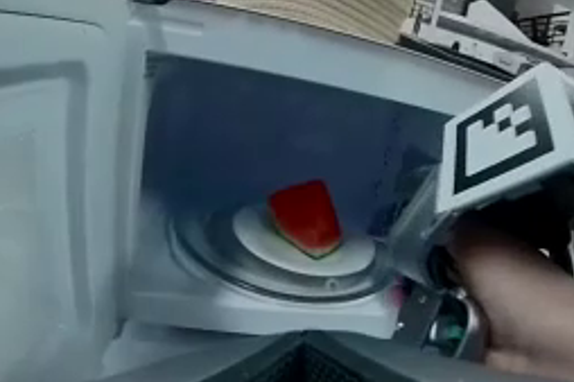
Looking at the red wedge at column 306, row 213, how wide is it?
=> 61 mm
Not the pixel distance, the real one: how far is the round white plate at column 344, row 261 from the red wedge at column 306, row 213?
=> 62 mm
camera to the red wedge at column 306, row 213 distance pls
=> 349 mm
